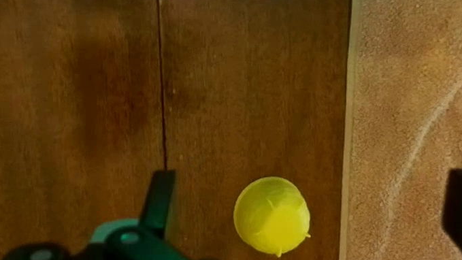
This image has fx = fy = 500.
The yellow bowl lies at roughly 36 centimeters from the camera.
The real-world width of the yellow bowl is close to 6 centimeters.
